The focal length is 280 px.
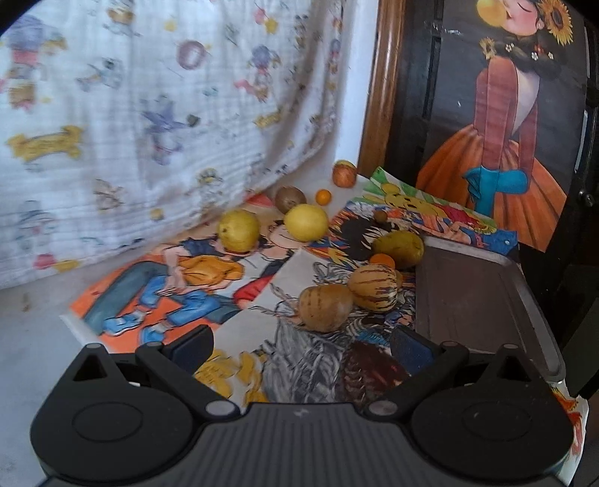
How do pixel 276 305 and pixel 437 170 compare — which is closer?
pixel 276 305

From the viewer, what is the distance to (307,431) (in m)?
0.052

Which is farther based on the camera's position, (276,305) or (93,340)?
(276,305)

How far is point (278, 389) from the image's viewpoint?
6.92 inches

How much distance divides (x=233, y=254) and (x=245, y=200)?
11.6 centimetres

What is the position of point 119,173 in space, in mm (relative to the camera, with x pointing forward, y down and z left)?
(206, -79, 167)

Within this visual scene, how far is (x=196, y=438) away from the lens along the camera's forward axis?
47 mm

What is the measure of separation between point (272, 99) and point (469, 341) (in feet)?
1.318

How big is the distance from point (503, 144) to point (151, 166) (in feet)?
3.249

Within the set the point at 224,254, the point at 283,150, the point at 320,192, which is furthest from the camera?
the point at 320,192

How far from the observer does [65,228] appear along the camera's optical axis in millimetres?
177

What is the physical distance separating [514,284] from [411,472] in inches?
17.66

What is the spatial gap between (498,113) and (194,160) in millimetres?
938

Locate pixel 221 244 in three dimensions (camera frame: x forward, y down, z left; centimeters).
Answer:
(36.3, -2.1, 10.7)

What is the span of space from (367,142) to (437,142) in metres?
0.303

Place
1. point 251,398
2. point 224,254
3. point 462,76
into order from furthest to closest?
point 462,76 > point 224,254 > point 251,398

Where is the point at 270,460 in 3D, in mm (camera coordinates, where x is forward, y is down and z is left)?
(43, 39, 6)

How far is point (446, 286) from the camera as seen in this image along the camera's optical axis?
33.7 centimetres

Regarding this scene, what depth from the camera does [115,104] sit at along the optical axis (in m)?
0.174

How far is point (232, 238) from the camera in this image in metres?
0.319

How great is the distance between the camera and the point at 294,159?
502 mm

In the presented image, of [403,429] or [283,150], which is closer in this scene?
[403,429]

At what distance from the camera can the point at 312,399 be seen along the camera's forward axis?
17.3 cm
